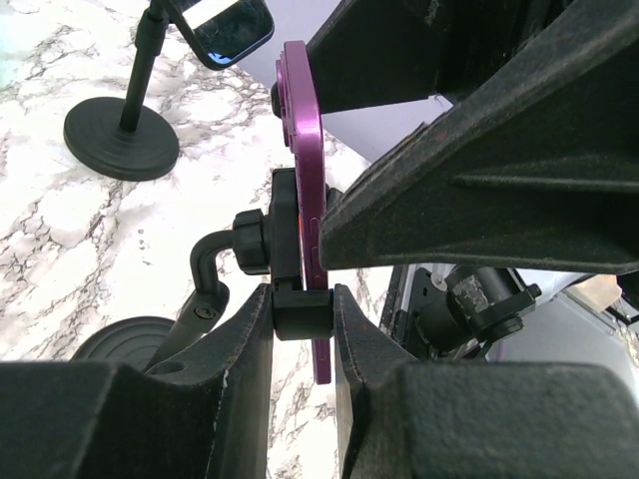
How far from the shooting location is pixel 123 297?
330mm

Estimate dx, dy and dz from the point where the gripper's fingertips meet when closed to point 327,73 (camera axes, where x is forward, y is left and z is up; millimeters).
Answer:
(9, -9, 88)

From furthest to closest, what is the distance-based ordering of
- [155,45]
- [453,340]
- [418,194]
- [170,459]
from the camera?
1. [453,340]
2. [155,45]
3. [418,194]
4. [170,459]

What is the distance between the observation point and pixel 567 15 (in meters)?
0.068

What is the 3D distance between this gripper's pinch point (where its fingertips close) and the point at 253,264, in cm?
2.8

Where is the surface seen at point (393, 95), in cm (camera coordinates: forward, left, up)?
(17.1, -3.1, 6.6)

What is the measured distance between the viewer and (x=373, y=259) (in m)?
0.097

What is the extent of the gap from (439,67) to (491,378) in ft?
0.544

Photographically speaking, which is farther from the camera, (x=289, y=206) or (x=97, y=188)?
(x=97, y=188)

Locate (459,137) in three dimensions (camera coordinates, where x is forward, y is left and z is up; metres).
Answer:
(0.075, -0.026, 0.021)

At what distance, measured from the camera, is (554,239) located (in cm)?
9.6

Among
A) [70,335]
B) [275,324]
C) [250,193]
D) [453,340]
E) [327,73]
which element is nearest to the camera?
[275,324]

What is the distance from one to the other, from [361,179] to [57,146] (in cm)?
40.2

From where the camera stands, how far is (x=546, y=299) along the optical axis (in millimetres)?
388

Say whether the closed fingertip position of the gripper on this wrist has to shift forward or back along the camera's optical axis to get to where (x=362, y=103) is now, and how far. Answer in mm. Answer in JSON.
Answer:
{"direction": "forward", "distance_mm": 21}

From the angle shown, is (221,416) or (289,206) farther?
(289,206)

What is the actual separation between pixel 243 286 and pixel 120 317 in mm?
118

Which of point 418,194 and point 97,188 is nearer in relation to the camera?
point 418,194

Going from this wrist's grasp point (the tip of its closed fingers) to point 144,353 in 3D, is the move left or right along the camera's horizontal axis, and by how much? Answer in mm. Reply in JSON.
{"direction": "left", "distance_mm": 132}

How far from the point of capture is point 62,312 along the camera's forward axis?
30.0 centimetres

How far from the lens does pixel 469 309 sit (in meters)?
0.401

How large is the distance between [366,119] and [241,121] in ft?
0.721

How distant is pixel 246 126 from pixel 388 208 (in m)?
0.509

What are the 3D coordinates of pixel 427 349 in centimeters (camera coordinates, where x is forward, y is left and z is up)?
(46.7, -12.5, -12.6)

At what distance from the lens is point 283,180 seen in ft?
0.515

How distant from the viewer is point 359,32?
15.1 centimetres

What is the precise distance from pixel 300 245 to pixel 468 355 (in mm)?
421
